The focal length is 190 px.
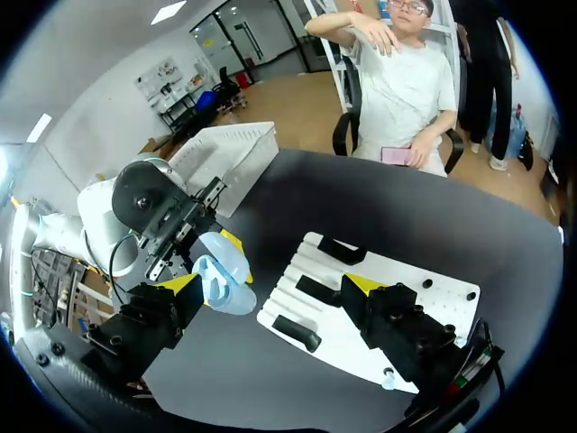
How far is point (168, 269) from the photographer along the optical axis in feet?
1.223

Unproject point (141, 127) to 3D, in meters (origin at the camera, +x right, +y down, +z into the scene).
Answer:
(-2.809, -1.701, 2.896)

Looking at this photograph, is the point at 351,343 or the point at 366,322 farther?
the point at 351,343

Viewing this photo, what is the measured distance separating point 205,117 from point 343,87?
2.048 meters

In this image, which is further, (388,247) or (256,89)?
(256,89)

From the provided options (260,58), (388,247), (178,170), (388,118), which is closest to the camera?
(388,247)

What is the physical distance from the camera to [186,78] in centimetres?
328.0

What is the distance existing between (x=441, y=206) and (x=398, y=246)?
0.365 feet

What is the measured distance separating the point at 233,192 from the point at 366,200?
10.07 inches

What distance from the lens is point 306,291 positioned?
0.735 ft

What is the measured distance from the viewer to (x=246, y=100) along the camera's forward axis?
129.44 inches

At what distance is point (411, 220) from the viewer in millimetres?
242

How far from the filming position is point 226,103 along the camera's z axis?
3039 mm

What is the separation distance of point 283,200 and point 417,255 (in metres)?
0.256

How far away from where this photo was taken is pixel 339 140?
0.687 metres

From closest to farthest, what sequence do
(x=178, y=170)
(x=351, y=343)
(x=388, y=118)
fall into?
(x=351, y=343) < (x=178, y=170) < (x=388, y=118)

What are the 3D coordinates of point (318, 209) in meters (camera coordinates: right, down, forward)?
(0.070, -0.001, 0.324)

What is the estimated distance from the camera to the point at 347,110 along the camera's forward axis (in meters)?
1.678

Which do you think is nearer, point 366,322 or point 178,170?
point 366,322

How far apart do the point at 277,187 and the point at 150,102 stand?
4.264 m

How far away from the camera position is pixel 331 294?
20.7 centimetres

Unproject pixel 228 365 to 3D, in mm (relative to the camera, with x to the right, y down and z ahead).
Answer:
(-76, 239, 214)

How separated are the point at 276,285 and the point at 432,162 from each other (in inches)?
28.45
